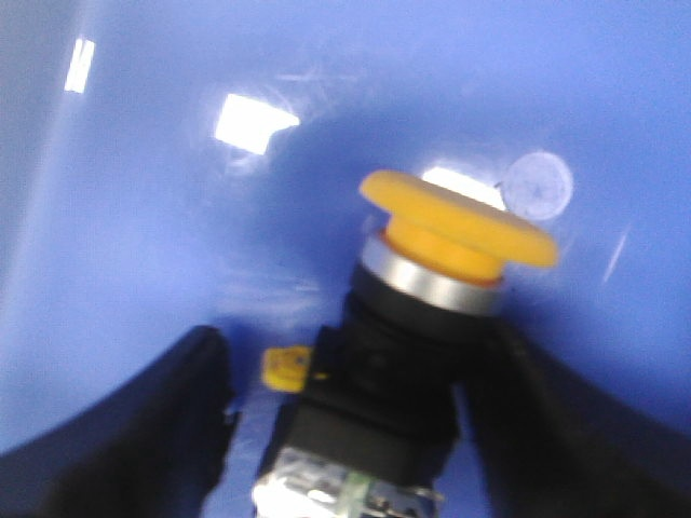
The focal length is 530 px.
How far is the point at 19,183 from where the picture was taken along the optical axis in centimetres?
12.0

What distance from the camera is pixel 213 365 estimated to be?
10.6 cm

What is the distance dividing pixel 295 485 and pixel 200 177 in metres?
0.069

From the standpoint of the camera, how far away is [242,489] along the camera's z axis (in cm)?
13.3

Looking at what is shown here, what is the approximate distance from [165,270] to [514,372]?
82 millimetres

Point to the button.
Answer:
(410, 336)

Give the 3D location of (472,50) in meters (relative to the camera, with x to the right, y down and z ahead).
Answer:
(0.028, -0.041, 0.117)

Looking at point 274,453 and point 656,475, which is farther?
point 274,453

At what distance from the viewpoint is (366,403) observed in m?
0.098

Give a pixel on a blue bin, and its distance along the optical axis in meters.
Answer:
[131, 194], 0.125 meters

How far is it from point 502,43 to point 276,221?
0.064 metres

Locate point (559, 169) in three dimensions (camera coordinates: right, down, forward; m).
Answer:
(0.048, -0.015, 0.119)

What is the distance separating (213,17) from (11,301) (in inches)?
3.22

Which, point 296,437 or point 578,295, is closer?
point 296,437

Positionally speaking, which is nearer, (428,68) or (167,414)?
(167,414)

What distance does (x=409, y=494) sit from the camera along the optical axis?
9.9cm

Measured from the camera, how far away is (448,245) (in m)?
0.094

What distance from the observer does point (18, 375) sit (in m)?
0.130

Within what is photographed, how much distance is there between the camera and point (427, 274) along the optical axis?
0.306ft
